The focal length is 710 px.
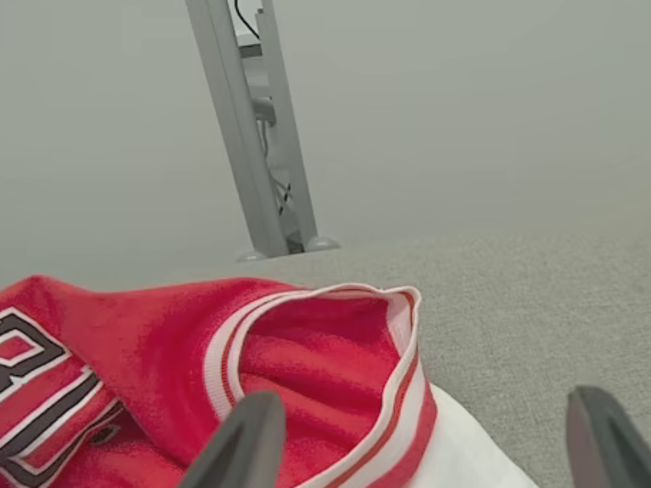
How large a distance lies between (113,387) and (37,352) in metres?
0.027

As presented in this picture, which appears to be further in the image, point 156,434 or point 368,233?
point 368,233

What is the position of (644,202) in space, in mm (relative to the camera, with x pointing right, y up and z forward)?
(351, 46, 752)

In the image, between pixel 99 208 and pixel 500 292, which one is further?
pixel 99 208

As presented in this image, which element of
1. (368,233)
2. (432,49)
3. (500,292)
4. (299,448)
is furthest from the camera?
(368,233)

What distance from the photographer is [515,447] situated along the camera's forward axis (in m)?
0.269

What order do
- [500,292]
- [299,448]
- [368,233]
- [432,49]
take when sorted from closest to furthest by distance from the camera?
1. [299,448]
2. [500,292]
3. [432,49]
4. [368,233]

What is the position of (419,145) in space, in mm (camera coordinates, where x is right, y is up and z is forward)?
(97, 100, 730)

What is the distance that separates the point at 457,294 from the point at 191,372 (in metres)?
0.180

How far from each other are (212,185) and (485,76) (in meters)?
0.294

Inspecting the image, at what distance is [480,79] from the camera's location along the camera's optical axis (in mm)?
698

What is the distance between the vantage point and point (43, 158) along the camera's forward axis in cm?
72.4

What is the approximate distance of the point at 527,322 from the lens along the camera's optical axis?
349 mm

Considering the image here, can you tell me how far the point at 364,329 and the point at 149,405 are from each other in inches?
3.12

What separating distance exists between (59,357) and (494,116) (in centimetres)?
56.0

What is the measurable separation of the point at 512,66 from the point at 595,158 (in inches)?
5.42

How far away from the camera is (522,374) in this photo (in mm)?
310

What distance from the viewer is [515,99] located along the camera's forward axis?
70.6cm

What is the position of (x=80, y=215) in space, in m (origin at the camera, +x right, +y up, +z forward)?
(-0.243, 0.026, 0.750)

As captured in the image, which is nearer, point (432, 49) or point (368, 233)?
point (432, 49)

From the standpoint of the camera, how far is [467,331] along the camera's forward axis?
1.147 feet

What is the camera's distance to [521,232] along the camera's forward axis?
17.87 inches

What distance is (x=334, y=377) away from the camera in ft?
0.789
